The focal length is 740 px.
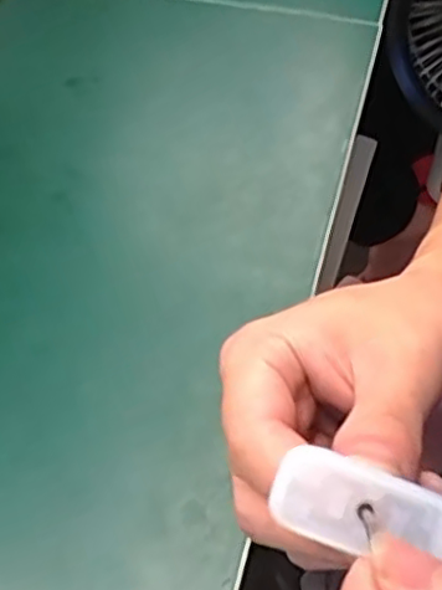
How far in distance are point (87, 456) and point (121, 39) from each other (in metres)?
0.335

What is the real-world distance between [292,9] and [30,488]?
403 mm

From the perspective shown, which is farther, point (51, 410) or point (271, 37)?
point (271, 37)

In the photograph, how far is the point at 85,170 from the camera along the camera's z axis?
18.17 inches

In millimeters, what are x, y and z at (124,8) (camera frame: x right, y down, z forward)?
(-74, -223, 571)

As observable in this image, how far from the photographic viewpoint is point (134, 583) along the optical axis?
0.311 meters

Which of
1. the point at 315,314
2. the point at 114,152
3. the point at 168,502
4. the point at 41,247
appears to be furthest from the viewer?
the point at 114,152

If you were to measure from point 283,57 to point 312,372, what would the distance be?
0.365 meters

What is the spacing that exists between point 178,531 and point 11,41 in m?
0.380

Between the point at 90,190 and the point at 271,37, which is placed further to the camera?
the point at 271,37

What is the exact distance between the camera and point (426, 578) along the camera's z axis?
141 mm

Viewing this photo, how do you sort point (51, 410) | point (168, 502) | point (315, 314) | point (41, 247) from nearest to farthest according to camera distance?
point (315, 314) → point (168, 502) → point (51, 410) → point (41, 247)

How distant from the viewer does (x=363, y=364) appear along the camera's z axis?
0.217m

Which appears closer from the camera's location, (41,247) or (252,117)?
(41,247)

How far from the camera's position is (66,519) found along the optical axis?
0.330 meters

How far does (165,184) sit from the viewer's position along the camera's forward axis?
0.454m

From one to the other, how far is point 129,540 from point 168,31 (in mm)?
382

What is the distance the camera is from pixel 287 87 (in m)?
0.509

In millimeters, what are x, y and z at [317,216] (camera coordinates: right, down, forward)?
(56, -45, 425)

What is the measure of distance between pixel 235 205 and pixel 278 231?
0.034m

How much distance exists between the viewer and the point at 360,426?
19.4 centimetres

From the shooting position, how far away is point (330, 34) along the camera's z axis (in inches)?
21.47

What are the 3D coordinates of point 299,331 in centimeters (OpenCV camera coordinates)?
(2.5, 1.1, 23.2)
